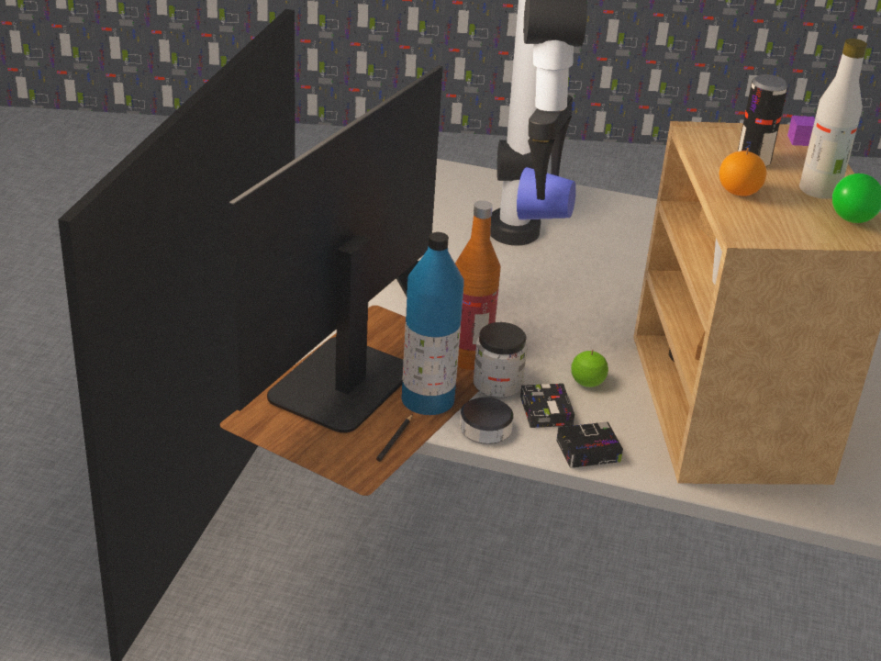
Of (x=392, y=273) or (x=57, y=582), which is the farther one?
(x=57, y=582)

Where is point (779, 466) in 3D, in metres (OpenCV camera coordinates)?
(0.524, 0.211, 2.062)

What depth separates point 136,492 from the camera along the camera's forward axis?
2.539 m

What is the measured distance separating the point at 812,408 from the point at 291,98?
1429mm

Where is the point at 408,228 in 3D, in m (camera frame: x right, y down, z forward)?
(-0.053, -0.172, 2.248)

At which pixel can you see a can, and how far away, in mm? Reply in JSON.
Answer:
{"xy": [486, 420], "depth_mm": 2114}

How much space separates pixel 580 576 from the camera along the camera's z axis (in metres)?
2.909

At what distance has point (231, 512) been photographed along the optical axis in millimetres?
3009

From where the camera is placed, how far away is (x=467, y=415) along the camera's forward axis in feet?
6.965

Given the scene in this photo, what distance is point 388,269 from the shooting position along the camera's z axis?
7.321 ft

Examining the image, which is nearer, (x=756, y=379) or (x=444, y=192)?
(x=756, y=379)

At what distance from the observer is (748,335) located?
1.915 metres

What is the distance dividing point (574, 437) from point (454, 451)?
190 millimetres

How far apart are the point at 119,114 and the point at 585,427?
2.976 metres

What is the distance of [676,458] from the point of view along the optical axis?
6.864ft

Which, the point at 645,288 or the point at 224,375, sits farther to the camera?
the point at 224,375

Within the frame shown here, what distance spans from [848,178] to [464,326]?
2.213 feet

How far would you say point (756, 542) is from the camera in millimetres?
3030
